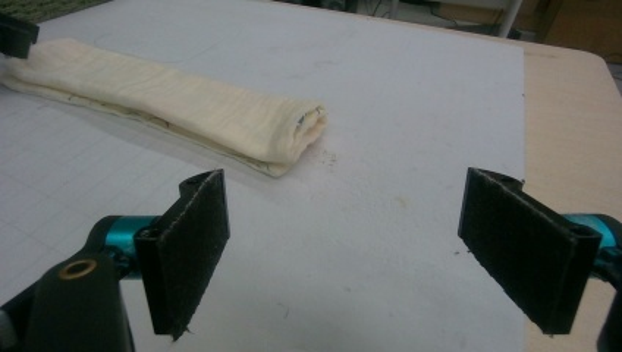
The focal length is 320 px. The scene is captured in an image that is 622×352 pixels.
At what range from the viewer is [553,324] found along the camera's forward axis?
0.069 meters

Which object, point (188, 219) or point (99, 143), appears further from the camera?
point (99, 143)

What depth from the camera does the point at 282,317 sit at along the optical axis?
0.151 m

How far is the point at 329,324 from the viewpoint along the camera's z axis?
0.148 metres

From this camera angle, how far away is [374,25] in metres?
0.423

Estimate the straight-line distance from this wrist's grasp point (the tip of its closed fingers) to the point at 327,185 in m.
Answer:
0.100

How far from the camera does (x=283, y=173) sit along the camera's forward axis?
219 mm

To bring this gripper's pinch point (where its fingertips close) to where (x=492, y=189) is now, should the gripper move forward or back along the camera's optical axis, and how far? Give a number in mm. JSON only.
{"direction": "back", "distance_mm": 25}

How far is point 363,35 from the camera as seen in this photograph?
398 mm

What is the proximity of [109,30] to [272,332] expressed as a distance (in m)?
0.444

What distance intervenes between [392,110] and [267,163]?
0.125 m

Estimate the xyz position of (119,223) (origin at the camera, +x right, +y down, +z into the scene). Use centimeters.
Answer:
(-4.6, 1.2, 7.5)

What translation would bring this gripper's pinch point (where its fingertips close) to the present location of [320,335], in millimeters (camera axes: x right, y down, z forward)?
(-4, 66, 33)

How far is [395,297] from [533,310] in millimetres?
90

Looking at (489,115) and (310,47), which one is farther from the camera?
(310,47)

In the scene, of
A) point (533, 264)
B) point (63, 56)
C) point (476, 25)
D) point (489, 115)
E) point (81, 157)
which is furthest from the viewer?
point (476, 25)

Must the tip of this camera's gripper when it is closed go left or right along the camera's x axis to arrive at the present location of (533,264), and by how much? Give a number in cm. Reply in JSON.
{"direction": "right", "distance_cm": 4.3}

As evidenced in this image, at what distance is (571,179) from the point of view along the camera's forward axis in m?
0.227

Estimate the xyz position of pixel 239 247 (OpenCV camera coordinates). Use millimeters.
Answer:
(-39, 40, 178)

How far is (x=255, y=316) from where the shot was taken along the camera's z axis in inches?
5.94

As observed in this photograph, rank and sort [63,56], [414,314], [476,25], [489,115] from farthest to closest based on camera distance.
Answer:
[476,25]
[63,56]
[489,115]
[414,314]

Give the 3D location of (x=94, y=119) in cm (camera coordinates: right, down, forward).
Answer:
(-18.1, -4.7, 26.5)

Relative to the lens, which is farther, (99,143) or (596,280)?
(99,143)

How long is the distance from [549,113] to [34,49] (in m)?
0.489

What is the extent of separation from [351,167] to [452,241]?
8.0cm

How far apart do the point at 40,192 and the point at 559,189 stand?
0.347 m

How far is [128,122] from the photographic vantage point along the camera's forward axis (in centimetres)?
26.2
